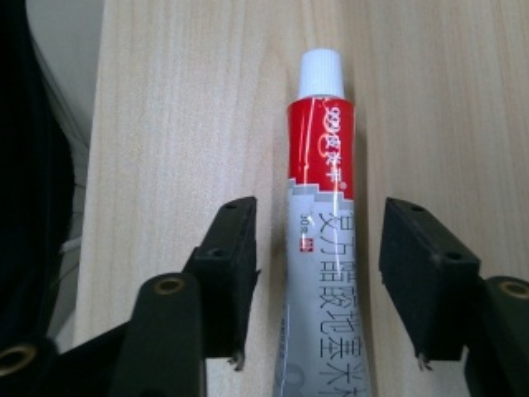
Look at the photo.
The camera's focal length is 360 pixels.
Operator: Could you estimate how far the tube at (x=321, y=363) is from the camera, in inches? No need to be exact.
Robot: 4 in
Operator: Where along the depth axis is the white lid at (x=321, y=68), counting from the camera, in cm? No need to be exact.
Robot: 11 cm
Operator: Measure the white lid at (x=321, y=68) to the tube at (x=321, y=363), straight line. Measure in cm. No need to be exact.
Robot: 9 cm
